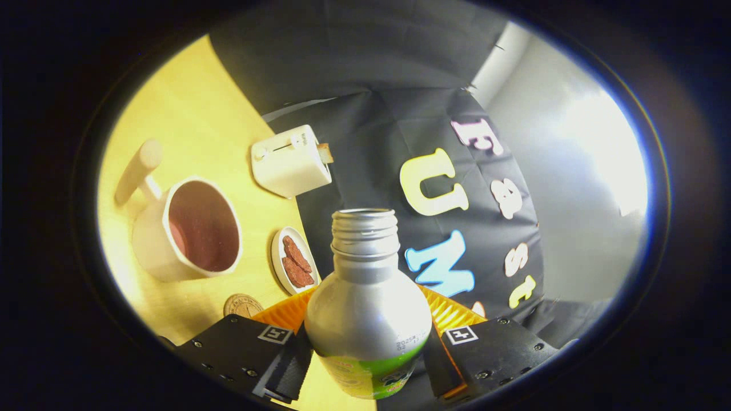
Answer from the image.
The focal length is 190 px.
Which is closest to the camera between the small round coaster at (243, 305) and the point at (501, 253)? the small round coaster at (243, 305)
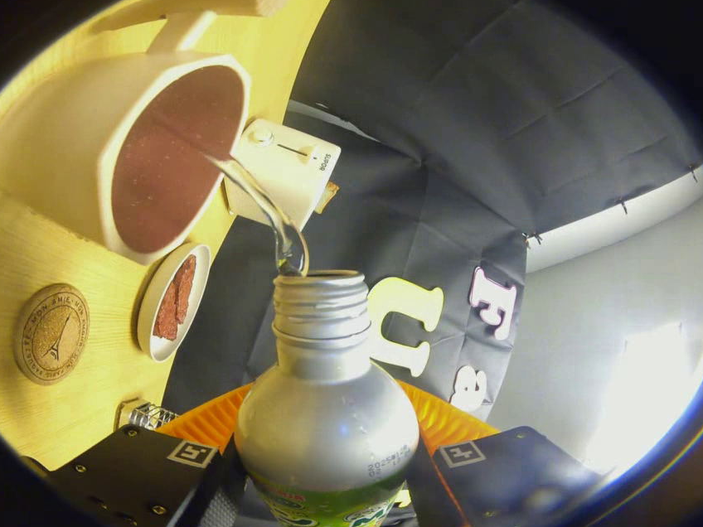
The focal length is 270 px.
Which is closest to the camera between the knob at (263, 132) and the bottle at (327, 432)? the bottle
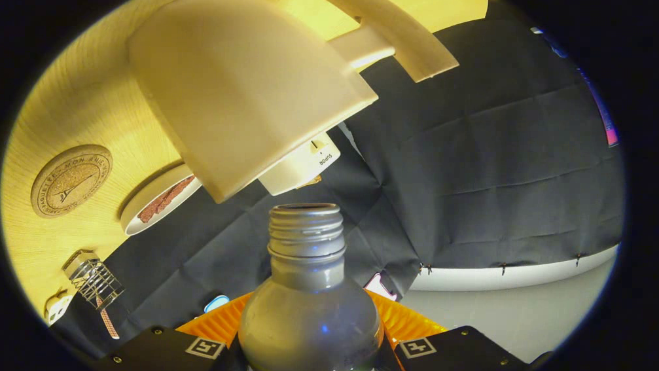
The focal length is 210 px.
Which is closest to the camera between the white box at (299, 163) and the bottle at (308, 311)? the bottle
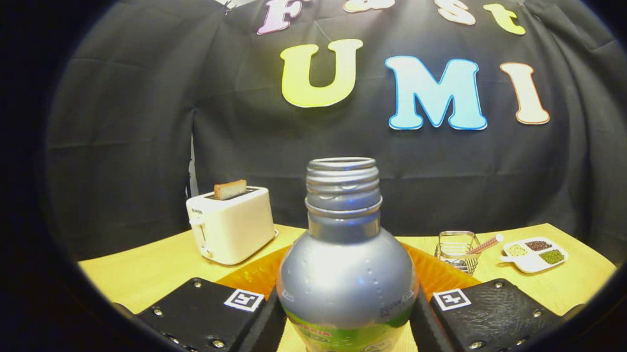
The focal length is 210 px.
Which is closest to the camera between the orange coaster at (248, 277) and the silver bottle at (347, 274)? the silver bottle
